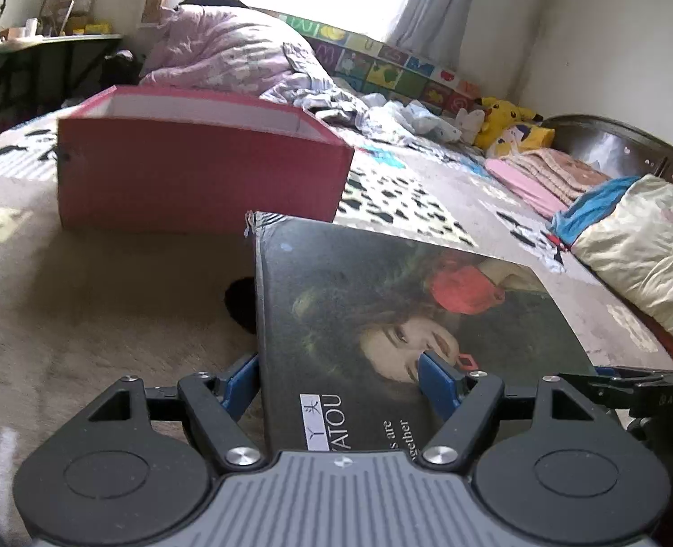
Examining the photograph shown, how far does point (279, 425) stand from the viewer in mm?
112

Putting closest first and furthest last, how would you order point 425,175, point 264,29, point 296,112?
point 296,112
point 425,175
point 264,29

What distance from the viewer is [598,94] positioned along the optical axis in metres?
1.16

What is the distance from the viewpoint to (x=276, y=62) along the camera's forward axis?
3.527 ft

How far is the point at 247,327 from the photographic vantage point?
22.6 cm

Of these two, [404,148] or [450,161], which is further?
[450,161]

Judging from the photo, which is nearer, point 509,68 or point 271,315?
point 271,315

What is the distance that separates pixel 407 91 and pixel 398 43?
29.8cm

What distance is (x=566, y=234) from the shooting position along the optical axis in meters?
0.72

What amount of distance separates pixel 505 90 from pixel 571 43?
0.59m

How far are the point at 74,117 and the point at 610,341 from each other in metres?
0.71

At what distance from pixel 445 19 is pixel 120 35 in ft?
5.77

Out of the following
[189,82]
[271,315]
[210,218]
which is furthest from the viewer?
[189,82]

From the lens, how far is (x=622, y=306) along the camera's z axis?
1.765 feet

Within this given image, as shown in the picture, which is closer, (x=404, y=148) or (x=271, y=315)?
(x=271, y=315)

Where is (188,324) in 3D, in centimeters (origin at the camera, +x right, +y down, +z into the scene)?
(-9.9, 3.4, 20.9)

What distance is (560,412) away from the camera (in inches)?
3.10

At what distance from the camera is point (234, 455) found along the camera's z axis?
0.202ft

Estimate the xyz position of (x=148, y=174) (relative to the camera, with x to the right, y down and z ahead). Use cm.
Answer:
(-16.0, -8.4, 24.5)

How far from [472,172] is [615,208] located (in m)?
0.53

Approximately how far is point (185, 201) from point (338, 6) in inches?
68.18

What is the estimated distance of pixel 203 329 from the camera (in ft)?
0.69

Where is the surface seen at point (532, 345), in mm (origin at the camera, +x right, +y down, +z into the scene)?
(133, 49, 197)
